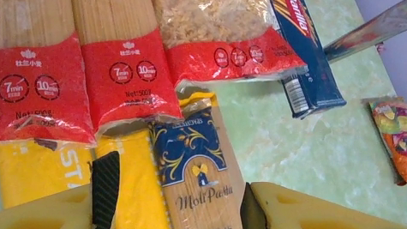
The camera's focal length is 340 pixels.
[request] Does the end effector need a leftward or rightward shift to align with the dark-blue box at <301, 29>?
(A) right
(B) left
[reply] (A)
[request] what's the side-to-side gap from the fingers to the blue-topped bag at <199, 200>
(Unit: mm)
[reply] 18 mm to the right
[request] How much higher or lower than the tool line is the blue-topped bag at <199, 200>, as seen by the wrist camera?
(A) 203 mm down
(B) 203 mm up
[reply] (A)
